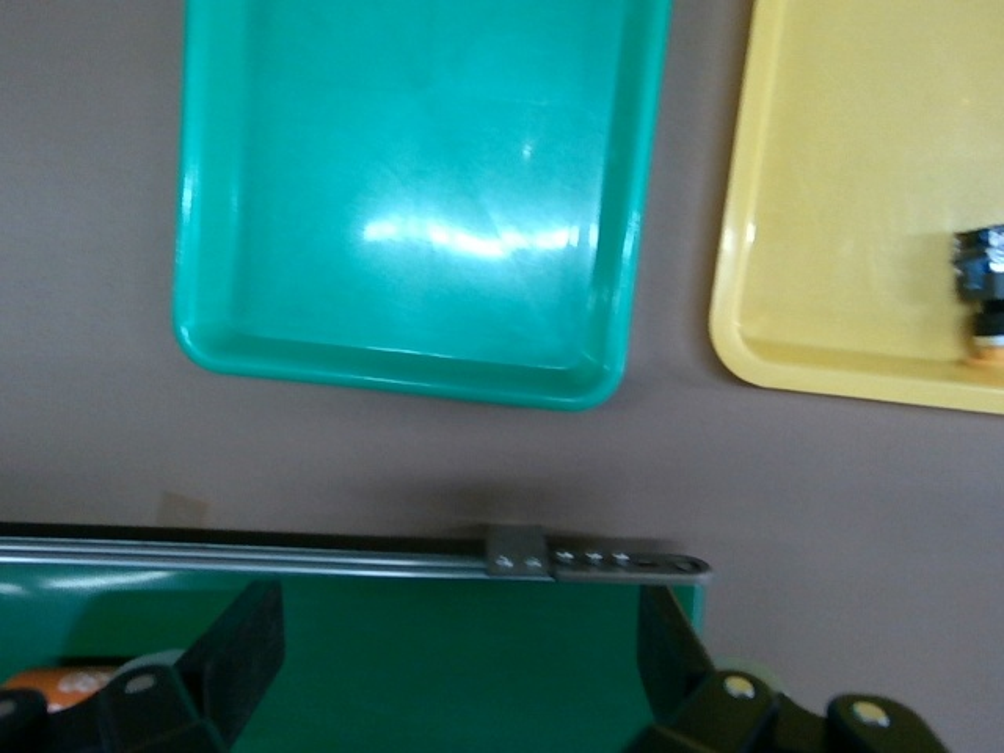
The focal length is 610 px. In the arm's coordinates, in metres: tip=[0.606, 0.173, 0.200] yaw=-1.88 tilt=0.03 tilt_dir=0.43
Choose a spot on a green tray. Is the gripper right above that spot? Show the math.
Green tray: pixel (416, 173)
Going straight down, the gripper lands at: (492, 447)
Offset right in the image ≈ -0.041 m
Offset up in the image ≈ 0.161 m
Image right, in the arm's axes = (cos(yaw), sin(yaw)) = (cos(-1.88), sin(-1.88)) = (-0.304, -0.953)
Image up, in the arm's axes = (-sin(yaw), cos(yaw)) = (0.953, -0.304)
Move = offset right × image right + offset up × image up = -0.041 × (-0.304, -0.953) + 0.161 × (0.953, -0.304) = (0.166, -0.010) m
New position = tip + move = (0.606, 0.173) + (0.166, -0.010) = (0.772, 0.163) m
Length of the move = √(0.166² + (-0.010)²) = 0.166 m
Lined up (within 0.02 m)? 0.166 ≥ 0.02, so no
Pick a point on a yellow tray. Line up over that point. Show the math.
Yellow tray: pixel (869, 156)
Going straight down, the gripper lands at: (492, 447)
Offset right in the image ≈ 0.217 m
Offset up in the image ≈ 0.167 m
Image right, in the arm's axes = (cos(yaw), sin(yaw)) = (cos(-1.88), sin(-1.88)) = (-0.304, -0.953)
Image up, in the arm's axes = (-sin(yaw), cos(yaw)) = (0.953, -0.304)
Move = offset right × image right + offset up × image up = 0.217 × (-0.304, -0.953) + 0.167 × (0.953, -0.304) = (0.093, -0.258) m
New position = tip + move = (0.606, 0.173) + (0.093, -0.258) = (0.699, -0.085) m
Length of the move = √(0.093² + (-0.258)²) = 0.274 m
Lined up to begin with (within 0.02 m)? 0.274 ≥ 0.02, so no
